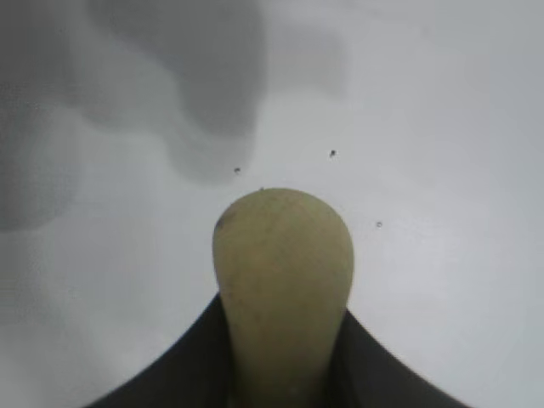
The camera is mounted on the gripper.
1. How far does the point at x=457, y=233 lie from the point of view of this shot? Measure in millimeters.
215 millimeters
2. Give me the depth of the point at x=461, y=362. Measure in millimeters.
238 millimeters
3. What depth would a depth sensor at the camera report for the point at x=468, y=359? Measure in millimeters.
238 millimeters
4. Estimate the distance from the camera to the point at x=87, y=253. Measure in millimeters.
226 millimeters
